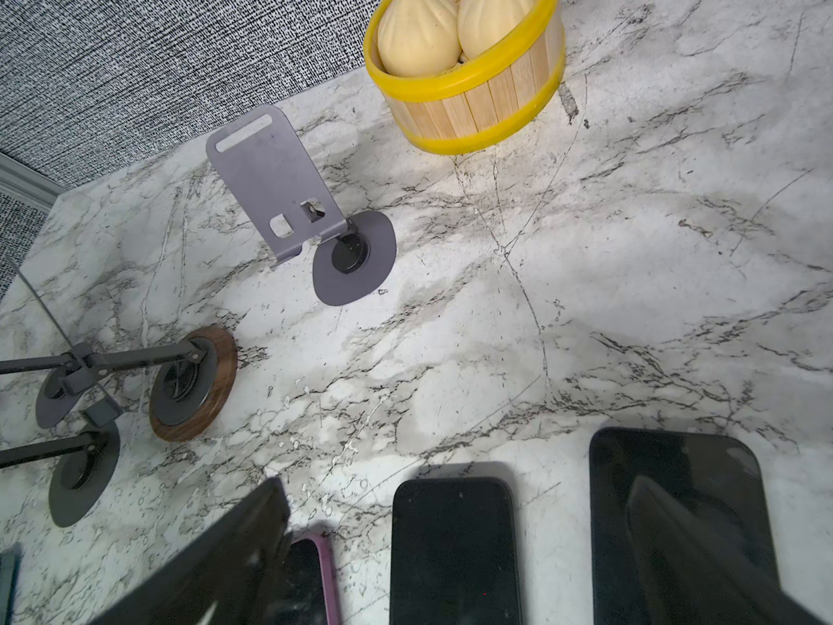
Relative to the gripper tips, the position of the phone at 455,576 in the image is lower.
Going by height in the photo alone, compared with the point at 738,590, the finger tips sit higher.
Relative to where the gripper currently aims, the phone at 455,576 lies 0.00m to the left and 0.11m down.
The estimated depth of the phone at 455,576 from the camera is 0.18m.
